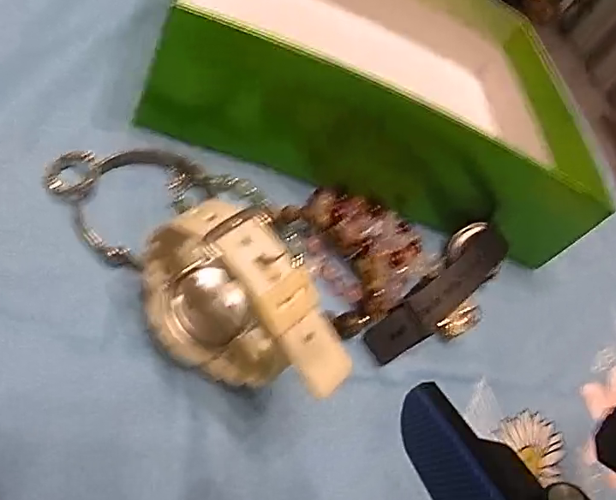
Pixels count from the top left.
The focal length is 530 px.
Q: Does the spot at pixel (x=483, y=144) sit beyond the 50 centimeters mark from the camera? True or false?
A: False
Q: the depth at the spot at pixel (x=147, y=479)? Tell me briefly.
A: Roughly 16.1 centimeters.
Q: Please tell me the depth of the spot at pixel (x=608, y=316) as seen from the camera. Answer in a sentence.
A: Its depth is about 37.0 centimeters.
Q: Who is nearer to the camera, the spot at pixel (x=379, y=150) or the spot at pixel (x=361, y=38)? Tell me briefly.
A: the spot at pixel (x=379, y=150)
